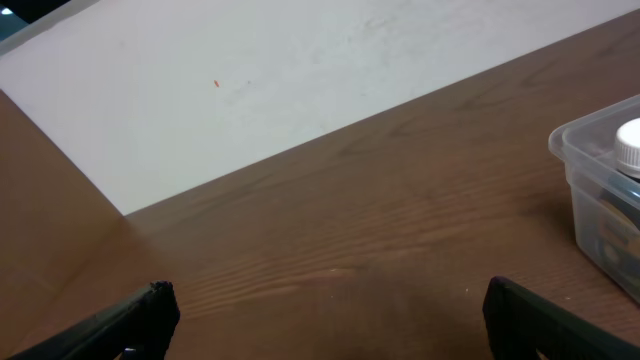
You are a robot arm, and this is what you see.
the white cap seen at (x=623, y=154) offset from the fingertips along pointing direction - 3 in.
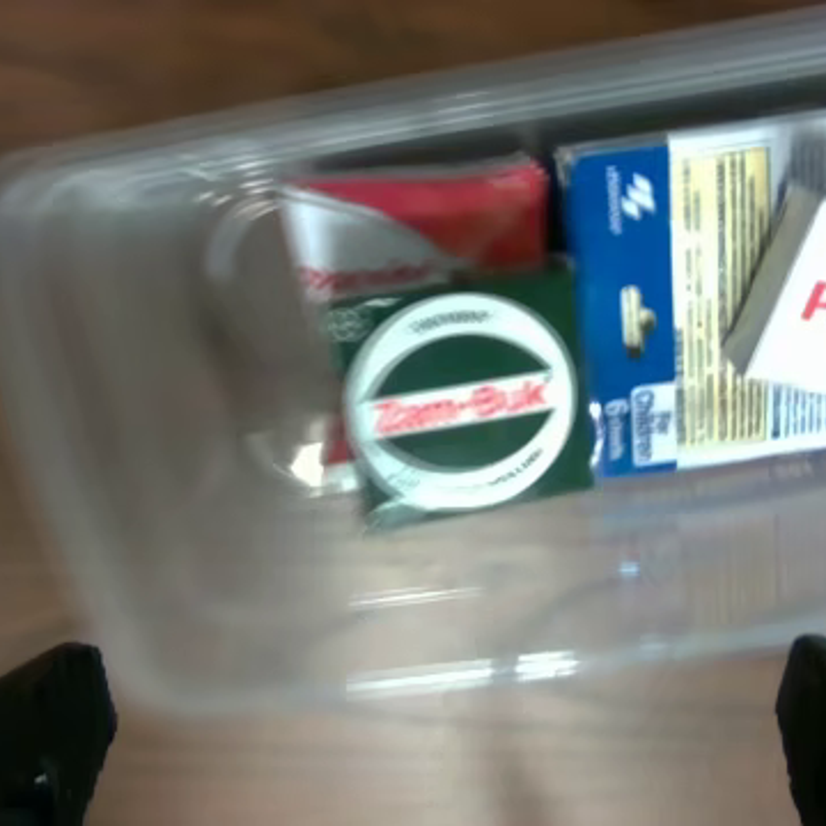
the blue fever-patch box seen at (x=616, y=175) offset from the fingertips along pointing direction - 5 in.
